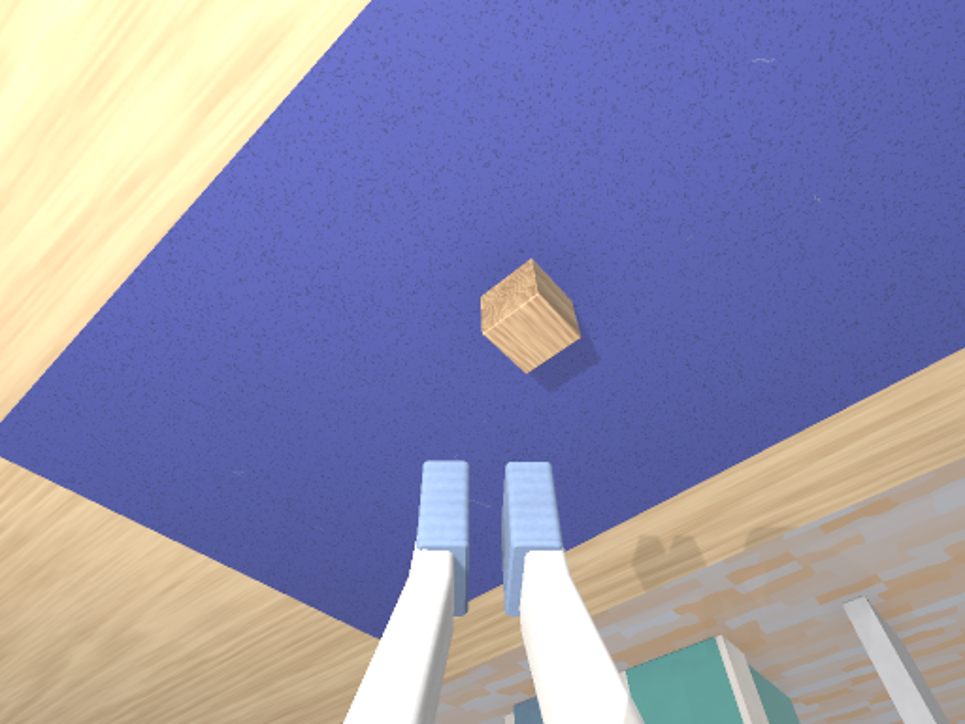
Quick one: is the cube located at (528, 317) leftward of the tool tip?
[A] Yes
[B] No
[B] No
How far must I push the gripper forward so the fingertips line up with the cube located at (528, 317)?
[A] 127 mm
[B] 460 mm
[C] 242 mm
[A] 127 mm
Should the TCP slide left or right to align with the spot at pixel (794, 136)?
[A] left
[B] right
[B] right
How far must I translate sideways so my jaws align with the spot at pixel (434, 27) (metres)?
0.014 m to the left.
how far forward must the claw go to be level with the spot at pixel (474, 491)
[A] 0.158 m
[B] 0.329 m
[A] 0.158 m
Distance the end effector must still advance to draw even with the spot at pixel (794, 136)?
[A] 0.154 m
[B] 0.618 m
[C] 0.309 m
[A] 0.154 m
